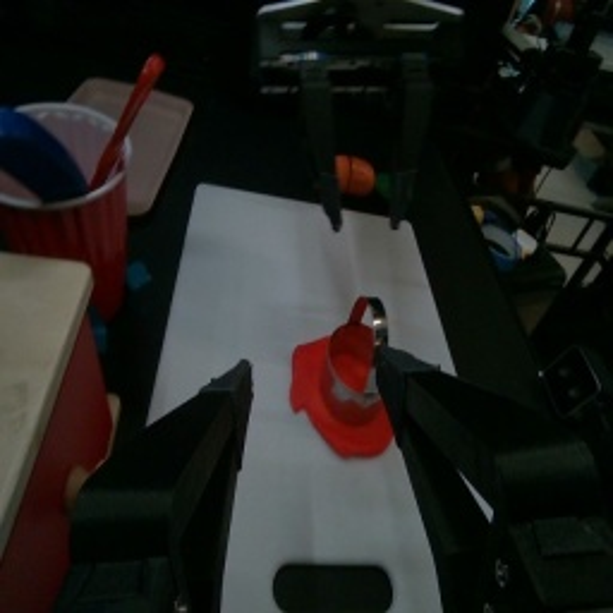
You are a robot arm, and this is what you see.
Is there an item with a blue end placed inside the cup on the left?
Yes, there is.
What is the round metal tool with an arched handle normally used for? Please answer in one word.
Cutting
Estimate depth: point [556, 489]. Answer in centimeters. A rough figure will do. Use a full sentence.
The depth of point [556, 489] is 7 centimeters.
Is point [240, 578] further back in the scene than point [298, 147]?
Nope
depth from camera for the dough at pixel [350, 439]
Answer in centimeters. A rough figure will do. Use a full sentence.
The dough at pixel [350, 439] has a depth from the camera of 28 centimeters.
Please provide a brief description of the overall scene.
A white board with a handle slot lies on a dark surface, and a flattened piece of red dough with a metal cutter rests on it. A cup of utensils and a red object with a pale top are on the left, and dark gripper fingers extend into the foreground. Another dark gripper is visible at the far end of the board.
